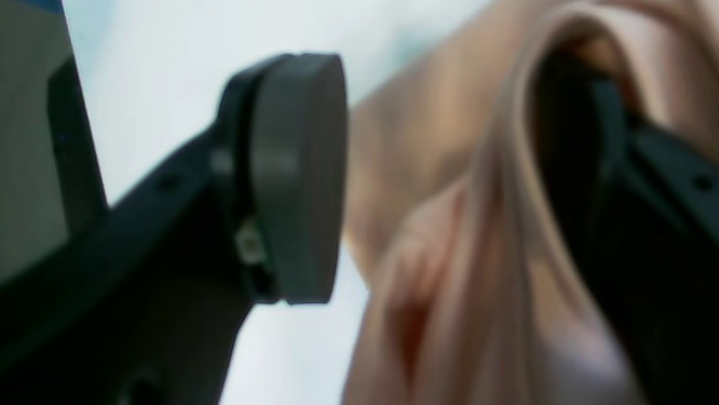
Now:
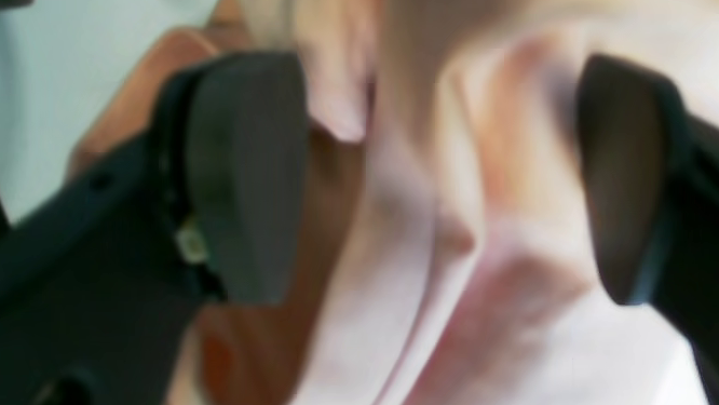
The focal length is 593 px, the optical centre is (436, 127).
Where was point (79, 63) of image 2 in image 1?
out of view
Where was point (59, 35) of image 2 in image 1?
out of view
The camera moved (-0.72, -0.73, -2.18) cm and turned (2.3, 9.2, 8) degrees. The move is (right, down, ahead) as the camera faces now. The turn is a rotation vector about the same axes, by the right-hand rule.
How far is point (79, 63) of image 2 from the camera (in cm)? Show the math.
In image 1: out of view, so can't triangulate
Estimated depth ≈ 25.7 cm
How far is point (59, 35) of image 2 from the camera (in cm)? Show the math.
In image 1: out of view, so can't triangulate
Estimated depth ≈ 26.2 cm
